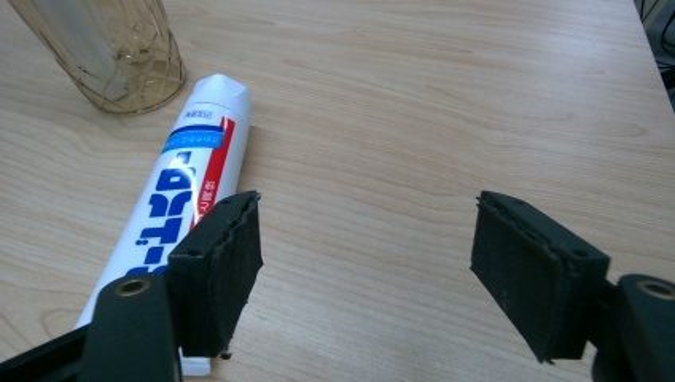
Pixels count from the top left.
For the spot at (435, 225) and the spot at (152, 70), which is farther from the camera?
The spot at (152, 70).
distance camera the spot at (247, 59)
11.1 in.
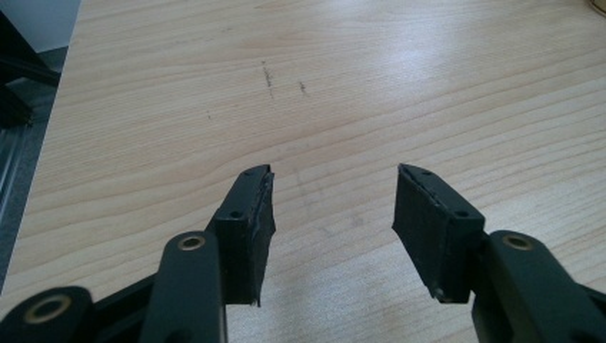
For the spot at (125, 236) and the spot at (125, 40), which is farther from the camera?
The spot at (125, 40).
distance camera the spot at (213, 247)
2.7 in.
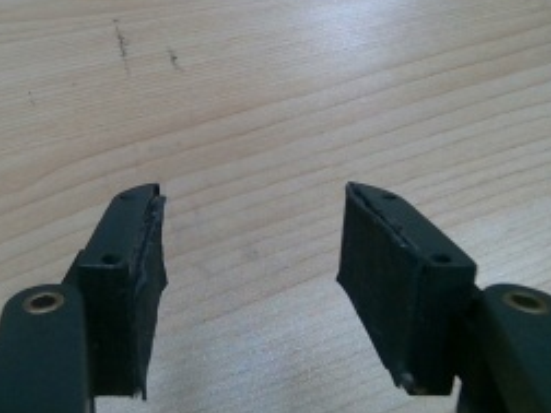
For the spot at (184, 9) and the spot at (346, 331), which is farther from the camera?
The spot at (184, 9).
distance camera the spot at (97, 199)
6.4 in.
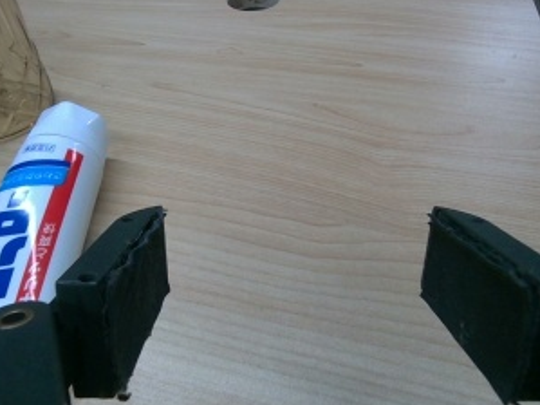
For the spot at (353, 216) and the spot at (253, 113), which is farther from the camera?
The spot at (253, 113).
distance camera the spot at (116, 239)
3.2 in.
